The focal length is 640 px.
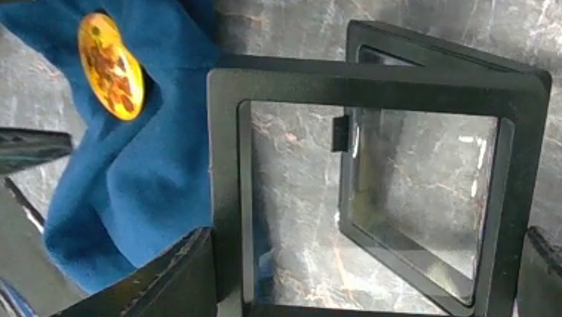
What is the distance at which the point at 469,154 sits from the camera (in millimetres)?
148

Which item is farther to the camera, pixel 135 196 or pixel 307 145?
pixel 135 196

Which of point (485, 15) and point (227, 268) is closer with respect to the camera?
point (227, 268)

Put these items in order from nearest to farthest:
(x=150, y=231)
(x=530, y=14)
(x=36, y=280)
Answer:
(x=530, y=14) < (x=150, y=231) < (x=36, y=280)

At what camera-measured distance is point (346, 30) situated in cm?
21.0

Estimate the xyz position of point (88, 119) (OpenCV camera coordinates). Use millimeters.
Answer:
(-82, -17, 294)

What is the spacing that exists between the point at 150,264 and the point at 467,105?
0.224 feet

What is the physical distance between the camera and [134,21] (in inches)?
8.99

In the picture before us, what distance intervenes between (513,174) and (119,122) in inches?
7.35

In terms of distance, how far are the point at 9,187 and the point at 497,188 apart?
13.42 inches

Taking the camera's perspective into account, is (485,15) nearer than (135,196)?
Yes

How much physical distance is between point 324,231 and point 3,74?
0.814 feet

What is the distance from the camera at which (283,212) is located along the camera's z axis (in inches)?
9.54

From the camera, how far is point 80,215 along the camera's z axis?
0.982 ft

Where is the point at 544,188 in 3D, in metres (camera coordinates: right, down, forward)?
(0.072, 0.008, 0.167)

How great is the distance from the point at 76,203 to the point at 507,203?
213mm

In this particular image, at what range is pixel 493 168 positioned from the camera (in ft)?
0.450

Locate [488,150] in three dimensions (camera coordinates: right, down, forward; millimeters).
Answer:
(48, -2, 144)

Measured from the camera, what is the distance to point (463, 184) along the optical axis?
151 millimetres

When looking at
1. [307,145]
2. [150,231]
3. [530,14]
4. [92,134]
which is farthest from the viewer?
[92,134]

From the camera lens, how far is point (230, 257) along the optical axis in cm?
14.3

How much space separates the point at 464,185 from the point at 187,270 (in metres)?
0.070

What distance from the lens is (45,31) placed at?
0.294 metres
